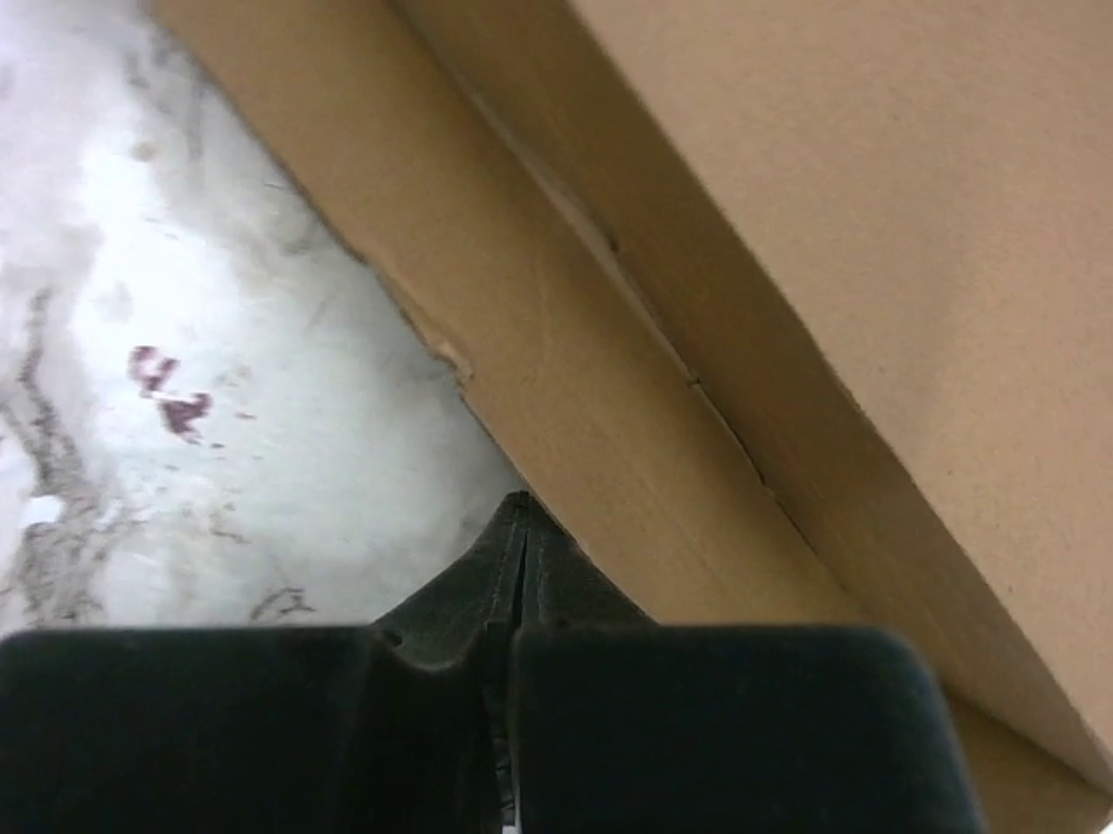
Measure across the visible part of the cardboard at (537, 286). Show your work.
Actual span ≈ 3.9 cm
Edge pixels: (447, 359), (597, 240)
Span in pixels = sqrt((597 - 447)^2 + (359 - 240)^2) = 191 px
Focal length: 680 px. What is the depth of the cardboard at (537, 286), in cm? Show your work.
Distance = focal length * actual span / span in pixels = 680 * 3.9 / 191 = 13.9 cm
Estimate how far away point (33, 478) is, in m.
0.137
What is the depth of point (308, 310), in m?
0.145
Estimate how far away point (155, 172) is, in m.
0.139
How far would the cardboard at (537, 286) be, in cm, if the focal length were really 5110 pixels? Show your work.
Distance = focal length * actual span / span in pixels = 5110 * 3.9 / 191 = 104.3 cm
